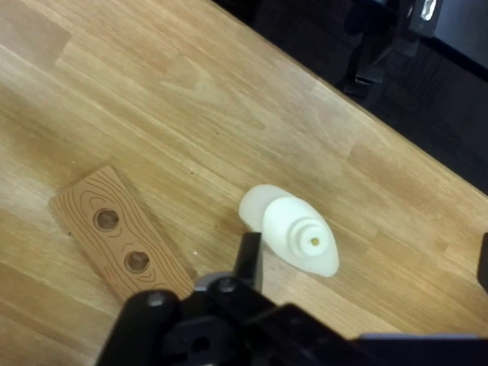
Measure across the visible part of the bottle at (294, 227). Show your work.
Physical size: about 2.9 cm
Endpoints: (273, 252), (313, 207)
Size in the image = sqrt((313 - 273)^2 + (252 - 207)^2) = 60 px
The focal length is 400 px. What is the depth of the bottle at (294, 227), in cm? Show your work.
Depth = focal length * physical size / size in the image = 400 * 2.9 / 60 = 19.3 cm
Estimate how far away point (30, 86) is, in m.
0.232
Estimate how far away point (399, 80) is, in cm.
107.6
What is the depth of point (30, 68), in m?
0.232
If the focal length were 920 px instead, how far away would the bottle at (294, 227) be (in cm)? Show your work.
Depth = focal length * physical size / size in the image = 920 * 2.9 / 60 = 44.5 cm
